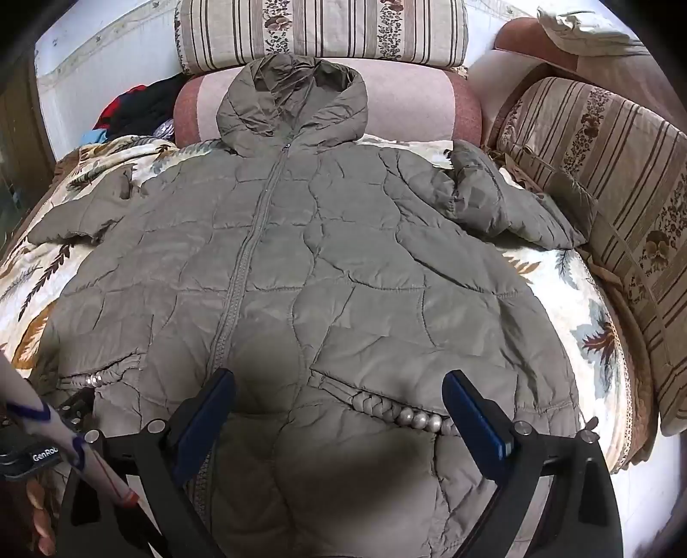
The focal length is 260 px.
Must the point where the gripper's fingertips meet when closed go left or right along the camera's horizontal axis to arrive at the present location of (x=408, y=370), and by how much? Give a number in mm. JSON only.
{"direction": "right", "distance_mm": 41}

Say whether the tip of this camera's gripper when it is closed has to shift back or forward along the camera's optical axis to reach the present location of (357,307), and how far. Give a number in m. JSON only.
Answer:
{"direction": "forward", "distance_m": 0.061}

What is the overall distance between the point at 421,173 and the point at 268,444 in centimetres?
37.8

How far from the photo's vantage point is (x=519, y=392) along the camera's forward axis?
0.141 metres

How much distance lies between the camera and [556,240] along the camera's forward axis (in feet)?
0.969

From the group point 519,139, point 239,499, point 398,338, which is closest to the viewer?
point 239,499

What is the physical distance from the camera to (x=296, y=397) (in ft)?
0.481

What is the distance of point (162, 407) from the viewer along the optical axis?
0.419 feet

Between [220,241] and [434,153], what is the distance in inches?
18.36

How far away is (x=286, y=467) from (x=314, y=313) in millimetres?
106

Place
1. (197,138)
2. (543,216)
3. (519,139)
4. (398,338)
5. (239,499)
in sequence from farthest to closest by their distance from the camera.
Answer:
(197,138) > (519,139) > (543,216) > (398,338) > (239,499)

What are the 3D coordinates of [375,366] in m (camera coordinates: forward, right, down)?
(0.153, 0.021, 0.042)

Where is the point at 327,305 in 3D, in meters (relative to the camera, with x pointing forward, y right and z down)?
(0.192, -0.009, 0.007)

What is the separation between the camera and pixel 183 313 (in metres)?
0.181

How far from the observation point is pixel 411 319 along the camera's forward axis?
18.5cm

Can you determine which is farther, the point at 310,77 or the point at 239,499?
the point at 310,77

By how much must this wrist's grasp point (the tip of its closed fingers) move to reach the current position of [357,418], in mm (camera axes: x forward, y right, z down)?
(10, 9, 33)

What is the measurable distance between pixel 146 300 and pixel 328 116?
0.406 meters

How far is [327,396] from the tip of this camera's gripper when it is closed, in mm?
31

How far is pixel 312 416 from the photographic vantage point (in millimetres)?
139

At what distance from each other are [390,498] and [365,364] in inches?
3.23

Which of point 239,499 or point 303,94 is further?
point 303,94

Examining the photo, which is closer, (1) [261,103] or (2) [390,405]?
(2) [390,405]

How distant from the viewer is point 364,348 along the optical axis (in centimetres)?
16.3

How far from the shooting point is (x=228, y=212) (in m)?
0.277

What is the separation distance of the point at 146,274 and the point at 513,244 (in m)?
0.442

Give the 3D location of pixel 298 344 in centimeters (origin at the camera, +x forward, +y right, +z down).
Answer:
(17.0, -2.7, 3.2)
